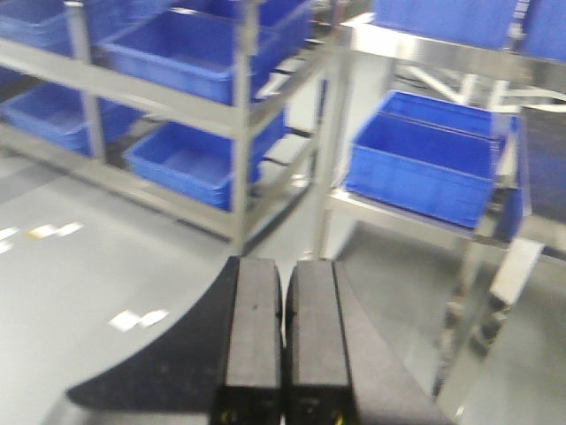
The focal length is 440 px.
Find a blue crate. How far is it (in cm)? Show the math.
Pixel: (476, 22)
Edges: (376, 24), (509, 24)
Size in the image = 509 − 376 = 133 px
True size ≈ 28.6 cm
Depth = focal length × true size ÷ size in the image = 440 × 28.6 ÷ 133 = 94.6 cm
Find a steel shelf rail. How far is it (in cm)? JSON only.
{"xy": [240, 121], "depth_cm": 130.4}
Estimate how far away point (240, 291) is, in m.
0.096
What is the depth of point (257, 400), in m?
0.072
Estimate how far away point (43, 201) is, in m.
1.777
